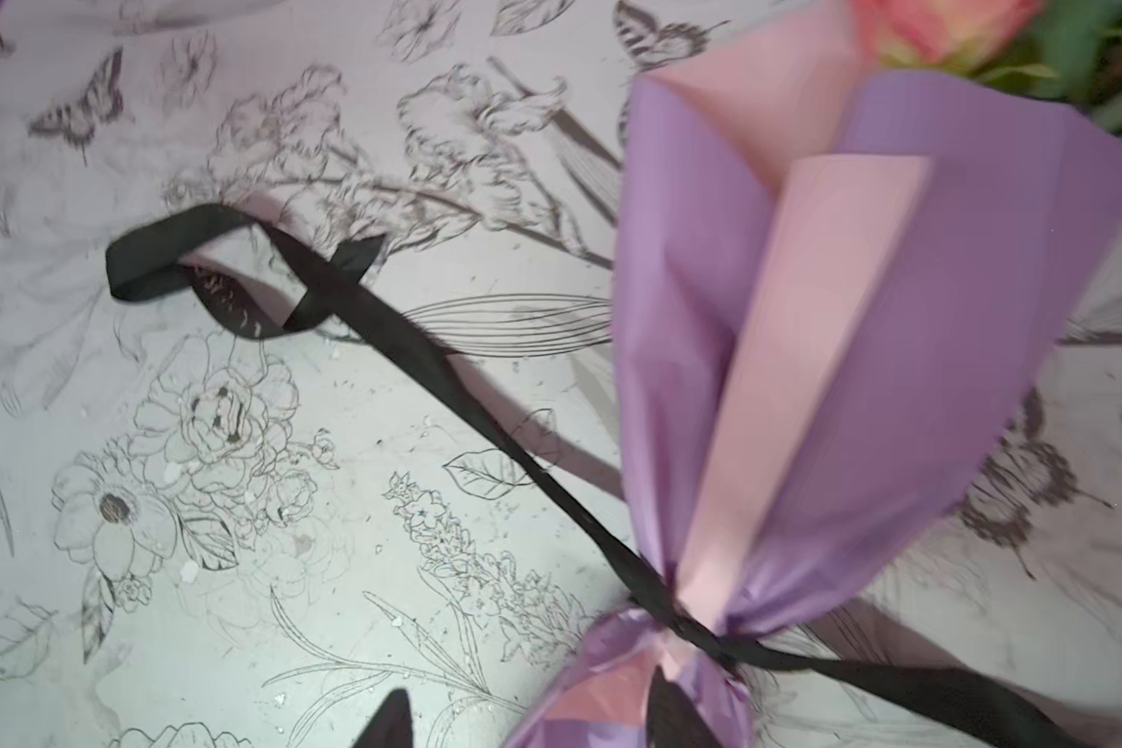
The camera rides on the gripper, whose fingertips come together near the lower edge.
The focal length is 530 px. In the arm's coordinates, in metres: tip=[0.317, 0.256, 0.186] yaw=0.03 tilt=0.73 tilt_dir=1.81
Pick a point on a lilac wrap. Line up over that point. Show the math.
Lilac wrap: at (1033, 185)
Where the gripper would land: (590, 614)
Offset right in the picture ≈ 0.177 m
Offset up in the picture ≈ 0.153 m
Picture right, in the arm's axes = (cos(yaw), sin(yaw)) = (cos(0.03), sin(0.03)) = (1.000, 0.030)
Picture up, in the arm's axes = (-sin(yaw), cos(yaw)) = (-0.030, 1.000)
Move = offset right · picture right + offset up · picture up = 0.177 · (1.000, 0.030) + 0.153 · (-0.030, 1.000) = (0.172, 0.158) m
Target = tip + move = (0.317, 0.256) + (0.172, 0.158) = (0.489, 0.414) m
Distance to move = √(0.172² + 0.158²) = 0.234 m
Lined up before moving (within 0.02 m)? 0.234 ≥ 0.02, so no
